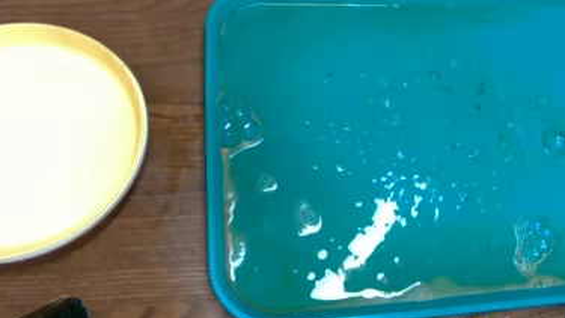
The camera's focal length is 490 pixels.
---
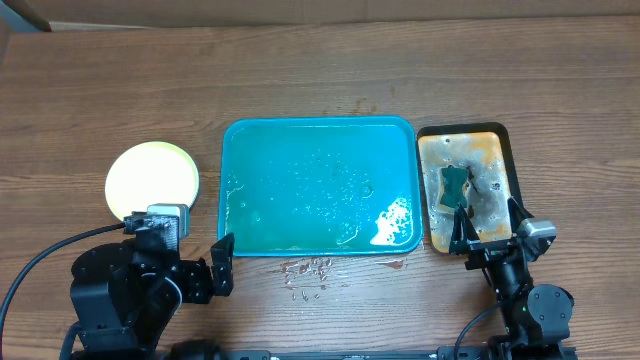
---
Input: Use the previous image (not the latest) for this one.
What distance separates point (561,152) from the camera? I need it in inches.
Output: About 16.1in.
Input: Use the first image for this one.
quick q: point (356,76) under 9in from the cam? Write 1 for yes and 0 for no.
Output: 0
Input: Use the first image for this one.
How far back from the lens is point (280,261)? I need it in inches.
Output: 14.2in from the camera.
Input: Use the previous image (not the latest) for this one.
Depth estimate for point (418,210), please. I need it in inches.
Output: Roughly 15.1in.
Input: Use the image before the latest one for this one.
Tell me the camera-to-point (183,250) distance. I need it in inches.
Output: The camera is 14.3in from point (183,250).
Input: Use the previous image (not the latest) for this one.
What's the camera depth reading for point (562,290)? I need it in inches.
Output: Somewhere near 14.0in.
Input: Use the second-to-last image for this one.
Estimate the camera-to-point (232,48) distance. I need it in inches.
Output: About 17.0in.
